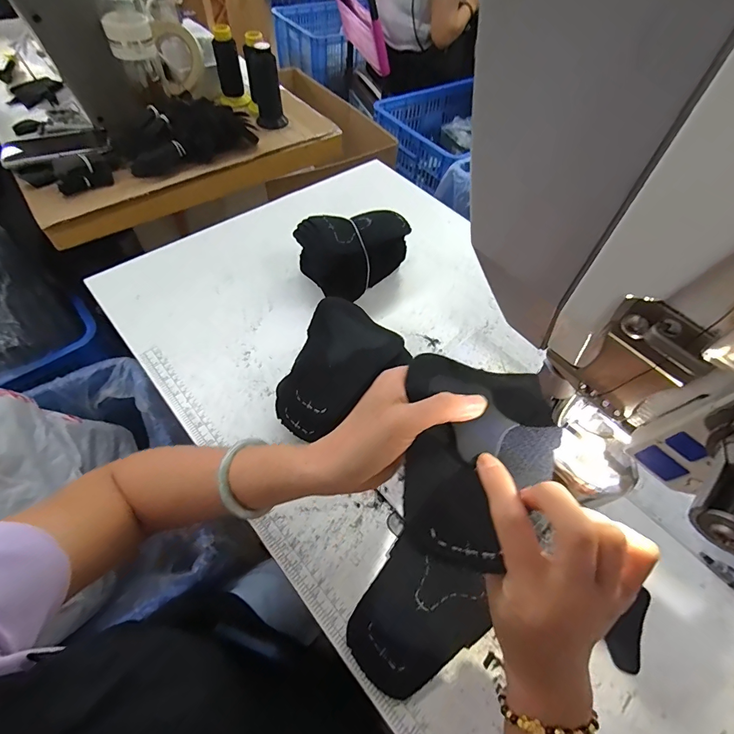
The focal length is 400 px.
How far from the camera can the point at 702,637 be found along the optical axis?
33.8 centimetres

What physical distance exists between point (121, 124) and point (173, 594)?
0.756 meters

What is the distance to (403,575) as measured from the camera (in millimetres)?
361

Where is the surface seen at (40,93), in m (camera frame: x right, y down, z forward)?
(-0.635, -0.532, 0.772)

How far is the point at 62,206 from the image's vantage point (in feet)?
1.973

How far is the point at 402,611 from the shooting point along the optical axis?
34.6cm

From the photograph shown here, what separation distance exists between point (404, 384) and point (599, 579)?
0.486ft

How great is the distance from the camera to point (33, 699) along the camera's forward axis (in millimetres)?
185

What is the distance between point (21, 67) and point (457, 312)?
1032 mm

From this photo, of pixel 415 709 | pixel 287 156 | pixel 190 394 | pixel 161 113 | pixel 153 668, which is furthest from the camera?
pixel 287 156

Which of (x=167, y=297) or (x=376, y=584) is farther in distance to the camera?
(x=167, y=297)

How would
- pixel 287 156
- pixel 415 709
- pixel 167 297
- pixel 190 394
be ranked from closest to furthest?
pixel 415 709 → pixel 190 394 → pixel 167 297 → pixel 287 156

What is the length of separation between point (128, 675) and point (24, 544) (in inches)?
3.90

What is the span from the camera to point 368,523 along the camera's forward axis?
0.392m

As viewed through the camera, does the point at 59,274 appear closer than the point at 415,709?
No

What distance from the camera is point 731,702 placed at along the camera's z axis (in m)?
0.319

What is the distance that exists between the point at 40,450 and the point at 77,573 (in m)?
0.265

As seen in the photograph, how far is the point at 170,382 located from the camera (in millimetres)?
460

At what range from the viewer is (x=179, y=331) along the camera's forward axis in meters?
0.505

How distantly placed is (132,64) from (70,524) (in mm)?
700

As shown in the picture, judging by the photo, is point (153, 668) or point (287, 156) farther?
point (287, 156)

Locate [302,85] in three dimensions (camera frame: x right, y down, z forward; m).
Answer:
(-0.210, -0.917, 1.293)

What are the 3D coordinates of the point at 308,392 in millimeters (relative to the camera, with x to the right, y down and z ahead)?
(-60, 26, 409)
